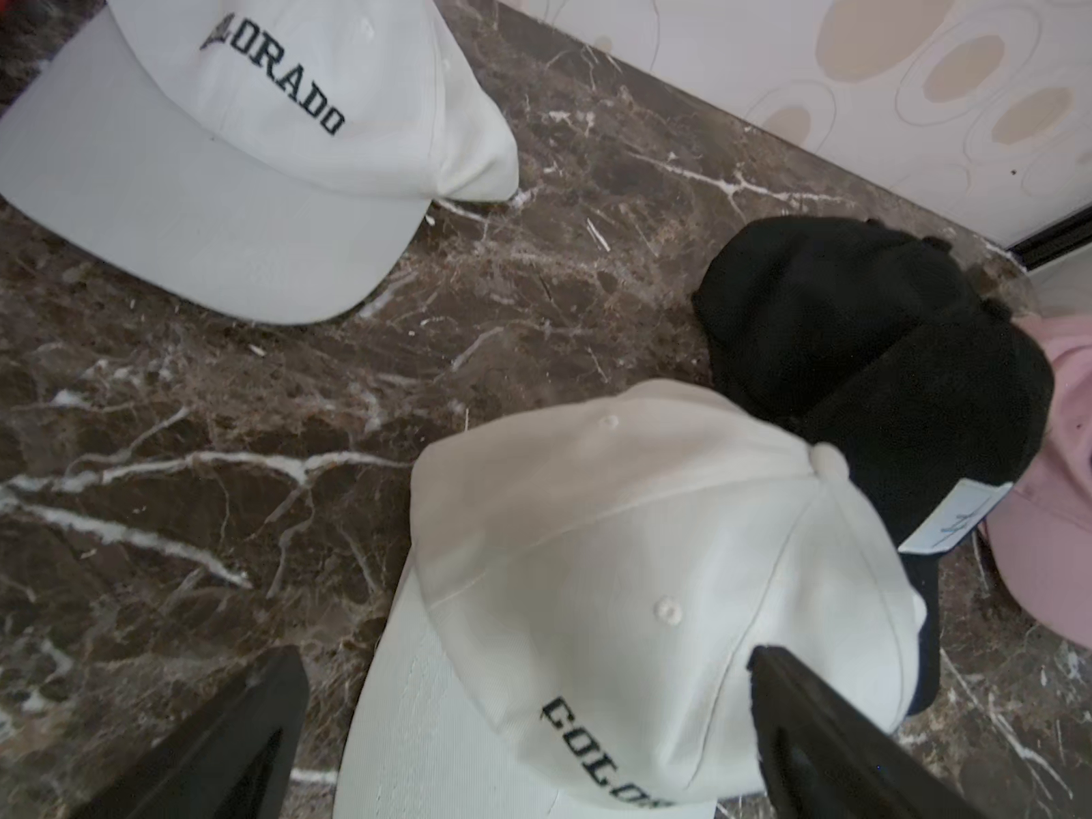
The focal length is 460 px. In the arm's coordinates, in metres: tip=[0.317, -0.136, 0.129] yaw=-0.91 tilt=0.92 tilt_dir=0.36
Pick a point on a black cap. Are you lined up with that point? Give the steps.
Black cap: at (863, 351)
Where the gripper would land if it went straight down: (424, 638)
Gap right in the picture ≈ 0.212 m
Gap up in the picture ≈ 0.131 m
Picture right, in the arm's axes = (cos(yaw), sin(yaw)) = (cos(-0.91), sin(-0.91)) = (0.614, -0.790)
Picture up, in the arm's axes = (-sin(yaw), cos(yaw)) = (0.790, 0.614)
Move = gap right * picture right + gap up * picture up = 0.212 * (0.614, -0.790) + 0.131 * (0.790, 0.614) = (0.234, -0.087) m
Target = tip + move = (0.317, -0.136) + (0.234, -0.087) = (0.551, -0.223) m
Distance to move = sqrt(0.234^2 + (-0.087)^2) = 0.250 m
Lined up (within 0.02 m)? 0.250 >= 0.02, so no
